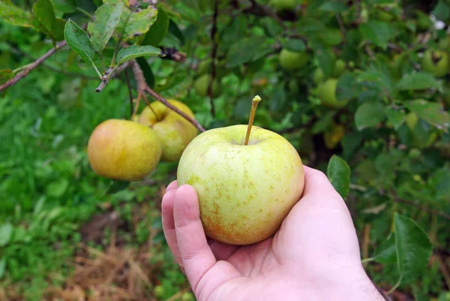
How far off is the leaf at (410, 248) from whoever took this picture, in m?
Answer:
0.626 metres.
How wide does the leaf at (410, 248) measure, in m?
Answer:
0.036 metres.
